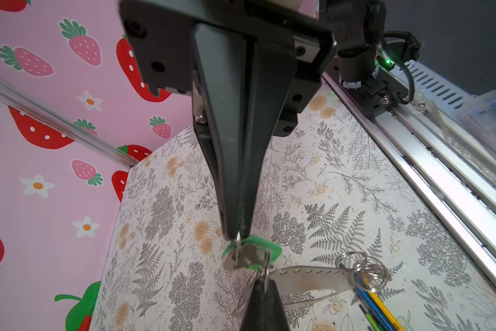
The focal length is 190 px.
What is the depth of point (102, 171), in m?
0.669
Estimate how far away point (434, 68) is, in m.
0.319
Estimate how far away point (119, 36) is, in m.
0.488
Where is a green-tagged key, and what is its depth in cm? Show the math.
Position in the image: (251, 245)
Opposite edges: (251, 236), (252, 269)
Apparent size = sqrt((252 - 251)**2 + (269 - 236)**2) = 33 px
Physical size ~ 1.7 cm
Depth = focal length * physical size / apparent size = 190 * 1.7 / 33 = 9.8 cm
